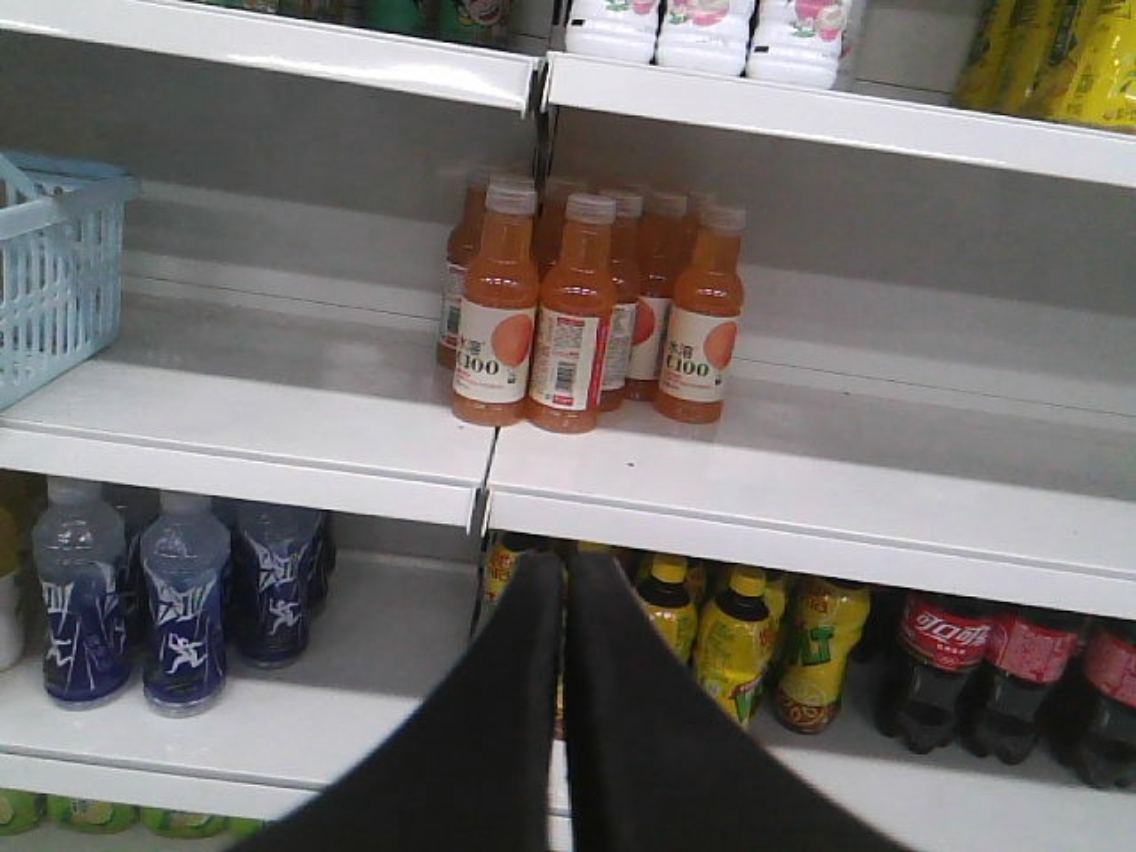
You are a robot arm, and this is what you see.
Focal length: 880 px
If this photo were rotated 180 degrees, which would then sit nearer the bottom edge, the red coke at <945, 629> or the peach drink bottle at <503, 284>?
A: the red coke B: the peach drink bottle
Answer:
B
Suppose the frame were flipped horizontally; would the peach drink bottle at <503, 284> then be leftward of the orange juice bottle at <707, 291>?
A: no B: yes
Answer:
A
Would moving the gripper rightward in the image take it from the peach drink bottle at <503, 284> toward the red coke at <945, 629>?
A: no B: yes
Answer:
B
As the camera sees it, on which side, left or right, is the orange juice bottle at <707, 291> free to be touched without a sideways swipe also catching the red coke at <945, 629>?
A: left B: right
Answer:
A
